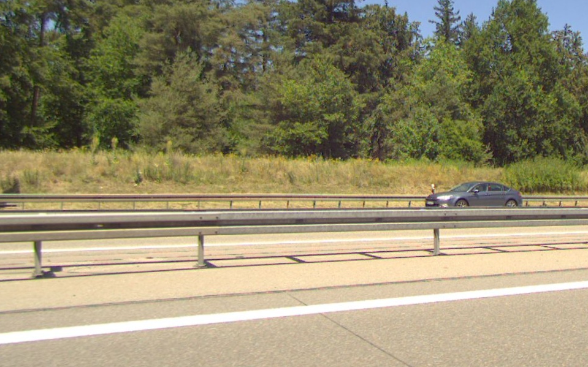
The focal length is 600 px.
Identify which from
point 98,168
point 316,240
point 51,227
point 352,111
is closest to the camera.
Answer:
point 51,227

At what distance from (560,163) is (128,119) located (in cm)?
3102

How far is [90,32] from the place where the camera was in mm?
53610

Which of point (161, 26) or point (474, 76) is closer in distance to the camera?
point (161, 26)

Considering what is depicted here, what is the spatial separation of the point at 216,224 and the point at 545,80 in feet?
177

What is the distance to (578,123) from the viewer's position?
54902mm

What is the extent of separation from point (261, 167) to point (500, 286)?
25064mm

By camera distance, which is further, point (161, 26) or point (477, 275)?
point (161, 26)

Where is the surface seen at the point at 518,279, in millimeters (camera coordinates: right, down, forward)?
(2886, 1186, 7494)

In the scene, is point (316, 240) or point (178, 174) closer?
point (316, 240)

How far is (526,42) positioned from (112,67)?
37.0m

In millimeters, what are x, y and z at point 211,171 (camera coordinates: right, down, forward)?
(-3939, -560, 30475)

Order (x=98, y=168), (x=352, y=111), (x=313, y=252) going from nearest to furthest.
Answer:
(x=313, y=252) < (x=98, y=168) < (x=352, y=111)

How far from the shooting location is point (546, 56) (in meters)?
55.9

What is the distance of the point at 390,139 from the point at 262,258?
48133 millimetres

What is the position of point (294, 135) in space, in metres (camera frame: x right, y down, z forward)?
(0.12, -3.43, 44.43)

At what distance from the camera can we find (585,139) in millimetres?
53822

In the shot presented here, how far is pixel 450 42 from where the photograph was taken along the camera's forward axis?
5437 centimetres

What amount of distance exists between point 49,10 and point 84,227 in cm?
4246

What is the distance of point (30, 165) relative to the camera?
28034mm

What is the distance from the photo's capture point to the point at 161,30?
46.2 m

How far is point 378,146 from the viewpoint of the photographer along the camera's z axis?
189 feet

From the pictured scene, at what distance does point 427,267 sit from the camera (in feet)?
26.9
